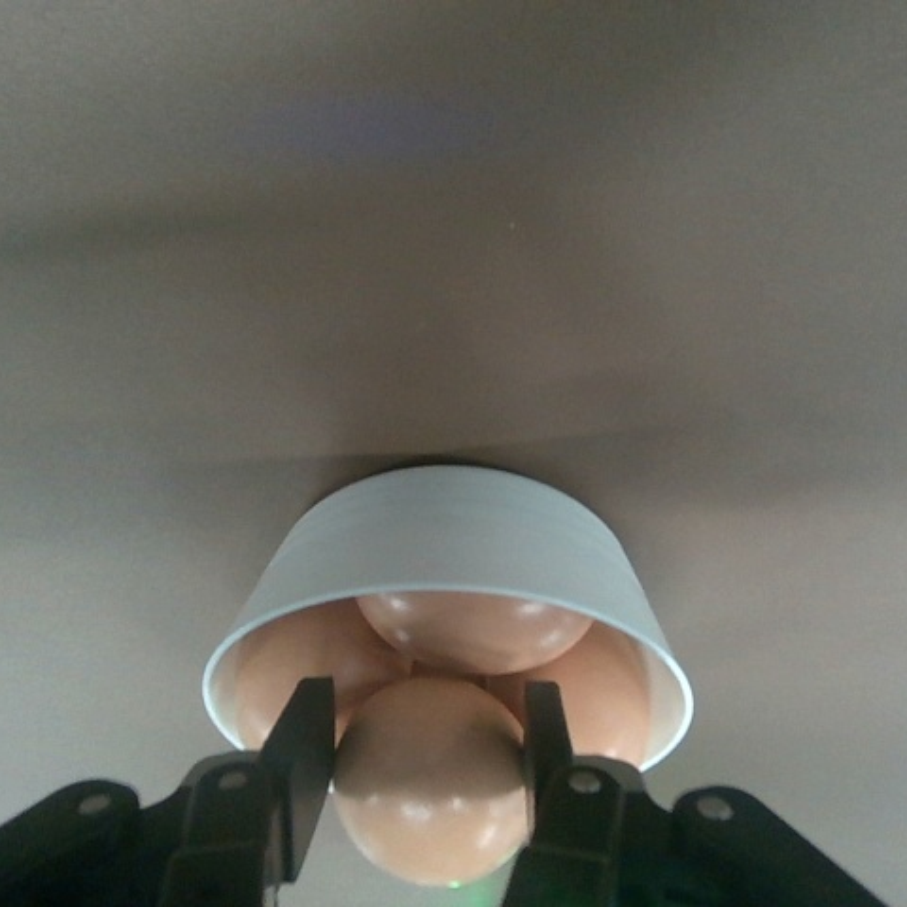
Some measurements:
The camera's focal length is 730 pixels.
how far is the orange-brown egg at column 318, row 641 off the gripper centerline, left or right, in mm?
Estimate: 27 mm left.
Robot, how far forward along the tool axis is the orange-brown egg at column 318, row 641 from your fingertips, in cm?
0.9 cm from the fingertips.
